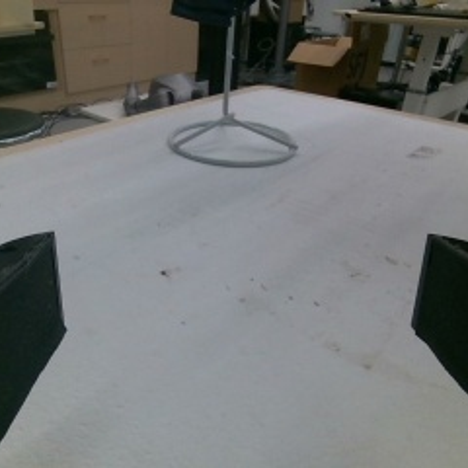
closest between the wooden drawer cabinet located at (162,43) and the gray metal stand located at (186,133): The gray metal stand.
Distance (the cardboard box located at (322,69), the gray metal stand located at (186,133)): 77.0 inches.
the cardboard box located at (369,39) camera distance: 88.7 inches.
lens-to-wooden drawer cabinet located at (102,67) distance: 115.5 inches.
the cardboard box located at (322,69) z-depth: 85.3 inches.
